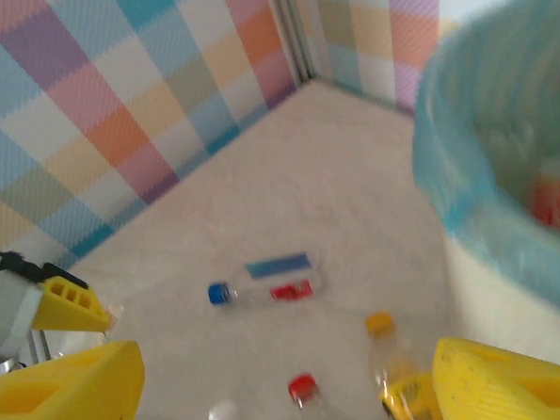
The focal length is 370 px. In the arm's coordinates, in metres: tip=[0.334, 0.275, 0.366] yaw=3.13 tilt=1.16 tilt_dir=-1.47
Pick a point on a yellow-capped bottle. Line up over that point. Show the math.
Yellow-capped bottle: at (399, 366)
Going straight down, the gripper lands: below the image
Gap right in the image ≈ 0.035 m
Gap up in the image ≈ 0.097 m
Image right, in the arm's axes = (cos(yaw), sin(yaw)) = (cos(3.13), sin(3.13)) = (-1.000, 0.012)
Image up, in the arm's axes = (-sin(yaw), cos(yaw)) = (-0.012, -1.000)
Move = gap right * image right + gap up * image up = 0.035 * (-1.000, 0.012) + 0.097 * (-0.012, -1.000) = (-0.036, -0.097) m
Goal = tip + move = (0.334, 0.275) + (-0.036, -0.097) = (0.298, 0.178) m
Length of the move = sqrt((-0.036)^2 + (-0.097)^2) = 0.103 m
Lined up before the move (within 0.02 m)? 0.103 >= 0.02, so no
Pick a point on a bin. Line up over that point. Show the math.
Bin: at (502, 72)
Going straight down, the gripper lands: below the image
Gap right in the image ≈ 0.142 m
Gap up in the image ≈ 0.223 m
Image right, in the arm's axes = (cos(yaw), sin(yaw)) = (cos(3.13), sin(3.13)) = (-1.000, 0.012)
Image up, in the arm's axes = (-sin(yaw), cos(yaw)) = (-0.012, -1.000)
Move = gap right * image right + gap up * image up = 0.142 * (-1.000, 0.012) + 0.223 * (-0.012, -1.000) = (-0.145, -0.221) m
Goal = tip + move = (0.334, 0.275) + (-0.145, -0.221) = (0.189, 0.054) m
Length of the move = sqrt((-0.145)^2 + (-0.221)^2) = 0.264 m
Lined up before the move (within 0.02 m)? 0.264 >= 0.02, so no
